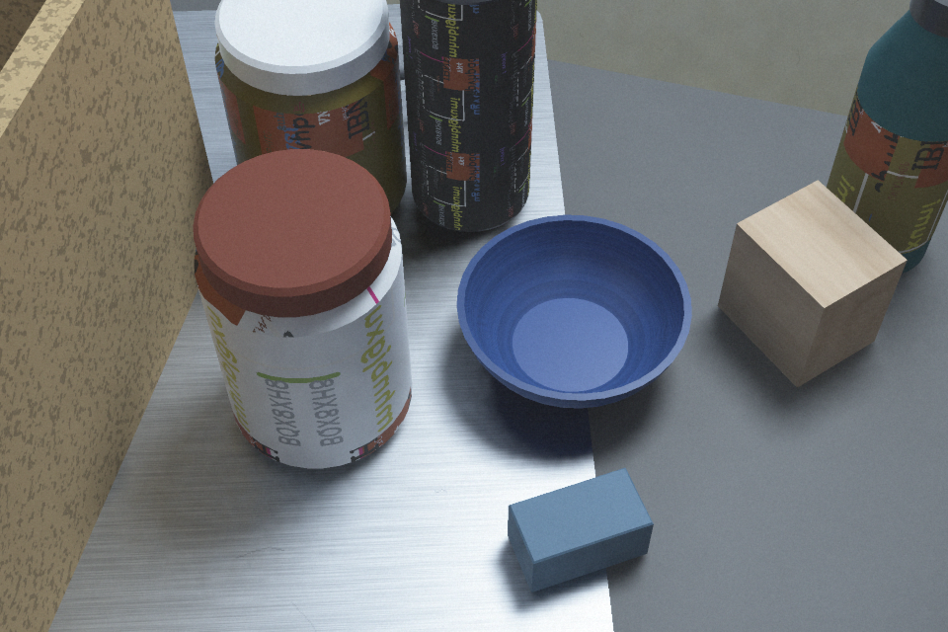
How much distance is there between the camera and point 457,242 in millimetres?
573

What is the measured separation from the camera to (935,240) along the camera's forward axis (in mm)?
573

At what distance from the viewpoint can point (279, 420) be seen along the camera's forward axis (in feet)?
1.549

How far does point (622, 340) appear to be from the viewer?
535mm

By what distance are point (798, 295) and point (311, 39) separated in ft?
0.691

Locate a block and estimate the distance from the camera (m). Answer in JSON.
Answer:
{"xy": [579, 529], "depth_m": 0.460}

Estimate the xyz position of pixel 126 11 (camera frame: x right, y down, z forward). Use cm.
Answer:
(-11.8, -10.4, 44.3)

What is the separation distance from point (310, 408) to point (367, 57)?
14.0 cm

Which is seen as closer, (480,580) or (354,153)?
(480,580)

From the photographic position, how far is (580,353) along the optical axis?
531 mm

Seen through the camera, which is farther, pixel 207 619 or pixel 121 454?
pixel 121 454

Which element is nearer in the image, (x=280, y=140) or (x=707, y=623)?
(x=707, y=623)

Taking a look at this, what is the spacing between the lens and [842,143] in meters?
0.532

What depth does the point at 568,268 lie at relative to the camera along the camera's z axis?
1.799ft

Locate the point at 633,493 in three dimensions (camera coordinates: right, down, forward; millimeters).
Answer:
(57, 64, 469)

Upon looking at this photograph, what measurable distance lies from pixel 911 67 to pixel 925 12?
2.2 cm

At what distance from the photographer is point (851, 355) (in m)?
0.535

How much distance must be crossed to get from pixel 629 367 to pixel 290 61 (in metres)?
0.179
